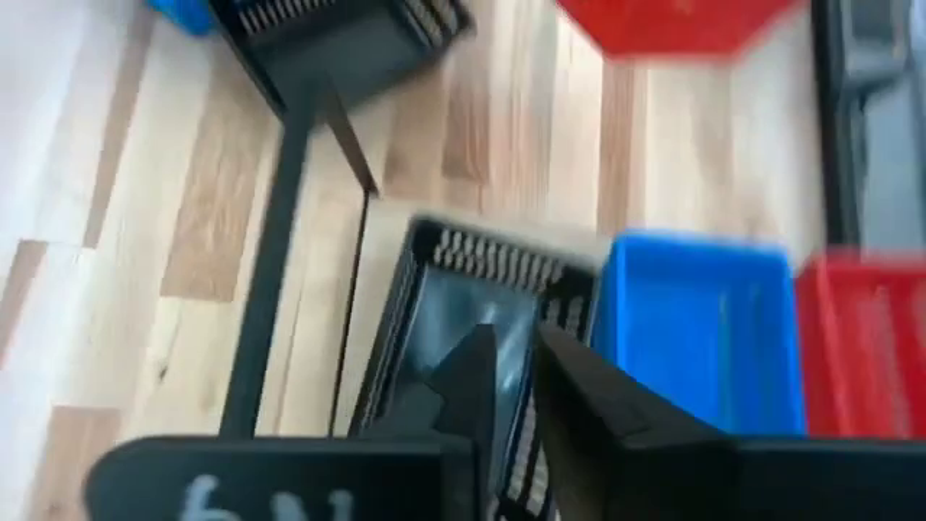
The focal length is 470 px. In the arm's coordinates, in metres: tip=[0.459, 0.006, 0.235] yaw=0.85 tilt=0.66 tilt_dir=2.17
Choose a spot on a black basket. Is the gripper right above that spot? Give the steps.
Black basket: at (470, 280)
Going straight down, the gripper lands at: (418, 377)
Offset right in the picture ≈ 0.027 m
Offset up in the picture ≈ 0.060 m
Picture right, in the arm's axes = (cos(yaw), sin(yaw)) = (cos(0.85), sin(0.85)) = (0.660, 0.751)
Picture up, in the arm's axes = (-sin(yaw), cos(yaw)) = (-0.751, 0.660)
Move = offset right × picture right + offset up × picture up = 0.027 × (0.660, 0.751) + 0.060 × (-0.751, 0.660) = (-0.027, 0.060) m
New position = tip + move = (0.459, 0.006) + (-0.027, 0.060) = (0.432, 0.066) m
Length of the move = √((-0.027)² + 0.060²) = 0.066 m
Lined up (within 0.02 m)? 0.066 ≥ 0.02, so no
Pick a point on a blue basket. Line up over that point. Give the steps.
Blue basket: at (696, 326)
Going straight down, the gripper lands at: (418, 377)
Offset right in the picture ≈ 0.189 m
Offset up in the picture ≈ 0.035 m
Picture right, in the arm's axes = (cos(yaw), sin(yaw)) = (cos(0.85), sin(0.85)) = (0.660, 0.751)
Picture up, in the arm's axes = (-sin(yaw), cos(yaw)) = (-0.751, 0.660)
Move = offset right × picture right + offset up × picture up = 0.189 × (0.660, 0.751) + 0.035 × (-0.751, 0.660) = (0.098, 0.165) m
New position = tip + move = (0.459, 0.006) + (0.098, 0.165) = (0.557, 0.171) m
Length of the move = √(0.098² + 0.165²) = 0.192 m
Lined up to begin with (within 0.02 m)? 0.192 ≥ 0.02, so no
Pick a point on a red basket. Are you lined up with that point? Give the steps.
Red basket: at (860, 294)
Going straight down, the gripper lands at: (418, 377)
Offset right in the picture ≈ 0.315 m
Offset up in the picture ≈ 0.060 m
Picture right, in the arm's axes = (cos(yaw), sin(yaw)) = (cos(0.85), sin(0.85)) = (0.660, 0.751)
Picture up, in the arm's axes = (-sin(yaw), cos(yaw)) = (-0.751, 0.660)
Move = offset right × picture right + offset up × picture up = 0.315 × (0.660, 0.751) + 0.060 × (-0.751, 0.660) = (0.163, 0.276) m
New position = tip + move = (0.459, 0.006) + (0.163, 0.276) = (0.622, 0.282) m
Length of the move = √(0.163² + 0.276²) = 0.321 m
Lined up (within 0.02 m)? 0.321 ≥ 0.02, so no
